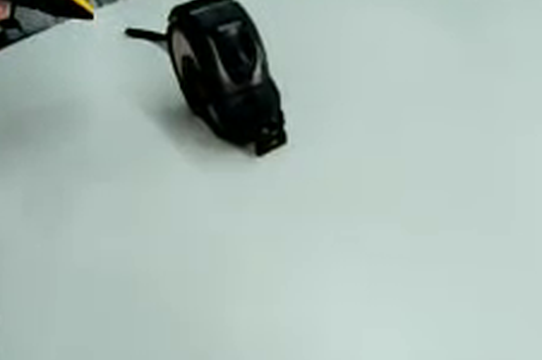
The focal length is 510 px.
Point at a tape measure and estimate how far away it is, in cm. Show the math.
Pixel: (226, 66)
Endpoints: (175, 8), (286, 141)
Apparent size = sqrt((286 - 175)^2 + (141 - 8)^2) = 173 px
True size: about 11.2 cm
Depth = focal length * true size / apparent size = 510 * 11.2 / 173 = 33.0 cm
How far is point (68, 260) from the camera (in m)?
0.257
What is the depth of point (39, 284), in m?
0.244
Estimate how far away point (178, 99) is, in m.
0.384
